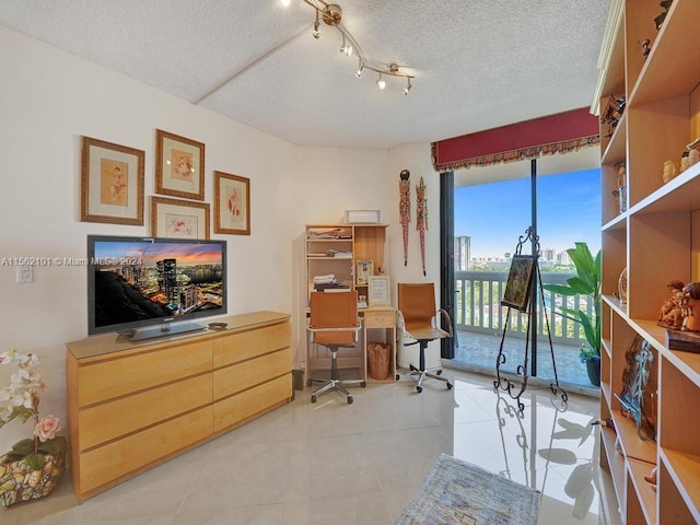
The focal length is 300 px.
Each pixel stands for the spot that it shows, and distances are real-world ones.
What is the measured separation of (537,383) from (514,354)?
60 cm

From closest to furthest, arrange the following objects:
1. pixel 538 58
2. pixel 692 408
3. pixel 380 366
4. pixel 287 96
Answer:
1. pixel 692 408
2. pixel 538 58
3. pixel 287 96
4. pixel 380 366

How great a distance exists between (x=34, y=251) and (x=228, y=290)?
1323mm

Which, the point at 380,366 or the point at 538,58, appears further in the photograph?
the point at 380,366

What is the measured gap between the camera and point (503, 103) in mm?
2621

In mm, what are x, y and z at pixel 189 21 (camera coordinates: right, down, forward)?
(-900, -1354, 1678)

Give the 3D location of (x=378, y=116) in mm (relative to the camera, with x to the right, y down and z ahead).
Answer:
(276, -1392, 2848)

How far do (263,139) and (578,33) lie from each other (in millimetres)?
2694

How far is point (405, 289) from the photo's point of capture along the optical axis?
11.3 feet

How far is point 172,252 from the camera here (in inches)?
87.0

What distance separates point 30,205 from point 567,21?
10.9 feet

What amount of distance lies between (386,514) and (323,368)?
2109mm

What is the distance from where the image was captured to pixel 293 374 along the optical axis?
301cm

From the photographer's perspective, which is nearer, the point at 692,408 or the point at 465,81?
the point at 692,408

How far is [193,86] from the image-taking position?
233cm

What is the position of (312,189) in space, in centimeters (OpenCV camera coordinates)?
(-46, -88, 363)

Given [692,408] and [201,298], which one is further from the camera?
[201,298]

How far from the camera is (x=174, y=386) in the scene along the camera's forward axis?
77.9 inches

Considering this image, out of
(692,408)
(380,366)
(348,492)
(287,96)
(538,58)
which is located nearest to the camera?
(692,408)

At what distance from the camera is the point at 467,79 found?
2.25m

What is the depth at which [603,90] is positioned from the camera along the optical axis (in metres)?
1.73

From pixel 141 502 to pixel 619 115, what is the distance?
328 centimetres

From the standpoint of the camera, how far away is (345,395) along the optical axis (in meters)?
2.88
